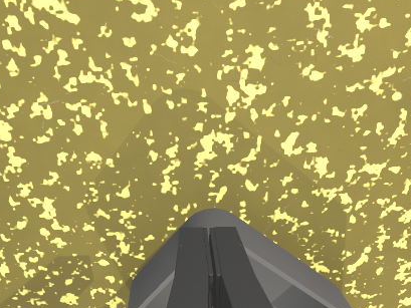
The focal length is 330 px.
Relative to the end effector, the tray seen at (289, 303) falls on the right.
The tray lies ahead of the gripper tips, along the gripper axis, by 95 millimetres.
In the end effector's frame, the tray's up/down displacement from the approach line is 132 millimetres down.
